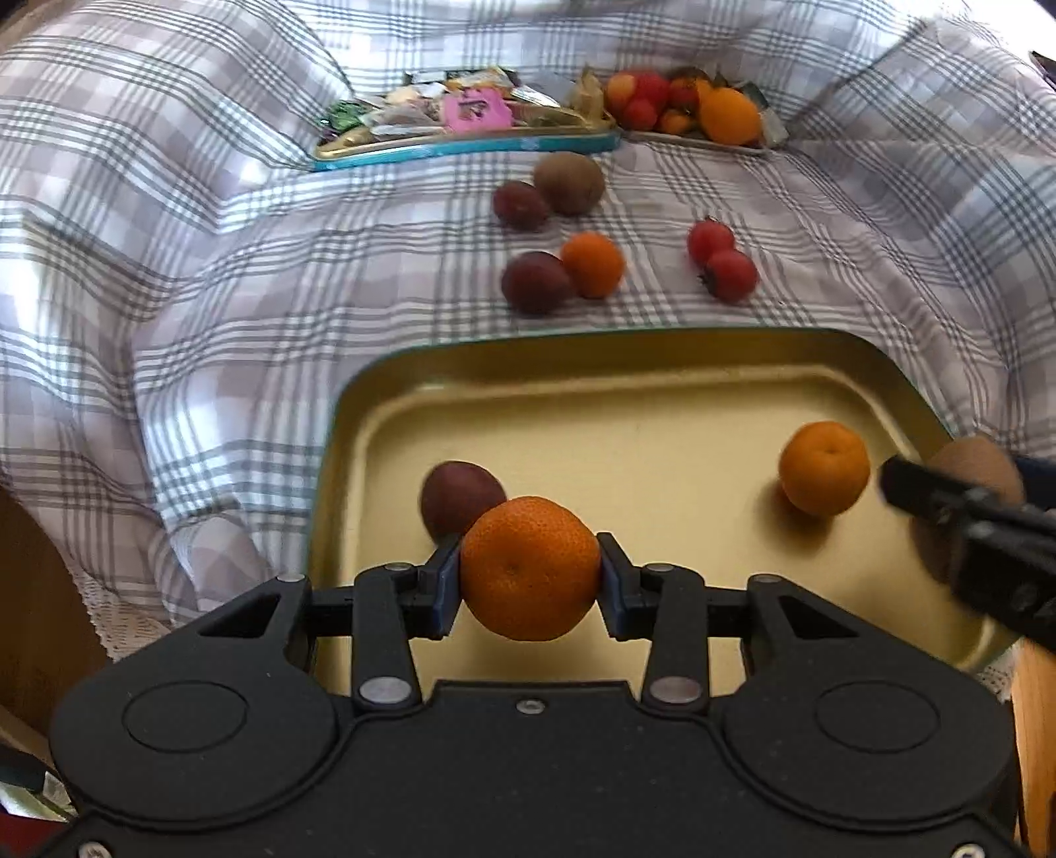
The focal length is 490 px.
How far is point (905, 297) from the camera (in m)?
0.29
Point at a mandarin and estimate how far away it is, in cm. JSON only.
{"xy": [530, 569], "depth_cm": 12.3}
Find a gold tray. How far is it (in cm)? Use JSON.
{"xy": [660, 423], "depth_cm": 24.8}
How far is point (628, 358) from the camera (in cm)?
25.7
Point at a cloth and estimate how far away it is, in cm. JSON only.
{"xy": [655, 280], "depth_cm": 30.2}
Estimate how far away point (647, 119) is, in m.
0.43
